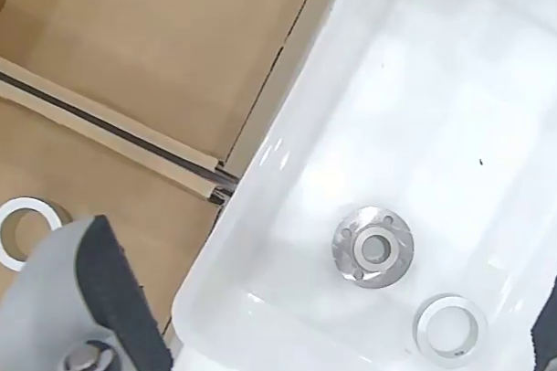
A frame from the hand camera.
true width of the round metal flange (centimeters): 6
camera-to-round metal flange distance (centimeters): 30
